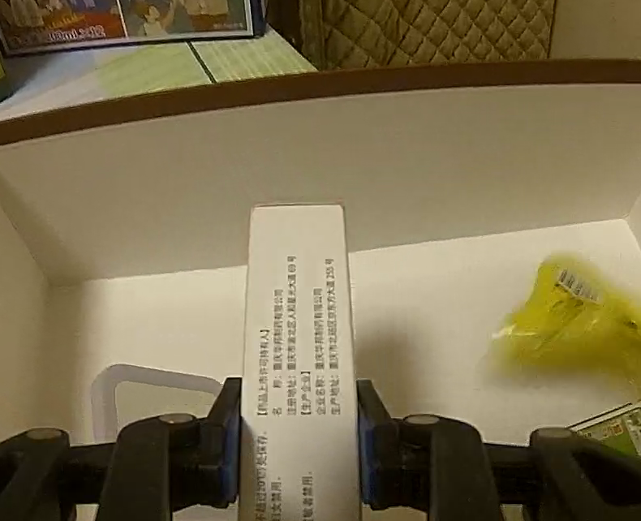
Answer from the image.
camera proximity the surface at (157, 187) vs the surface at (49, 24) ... The surface at (157, 187).
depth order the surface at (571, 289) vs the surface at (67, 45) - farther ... The surface at (67, 45).
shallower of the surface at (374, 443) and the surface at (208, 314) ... The surface at (374, 443).
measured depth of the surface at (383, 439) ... 11 centimetres.
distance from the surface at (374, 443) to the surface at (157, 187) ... 19 centimetres.
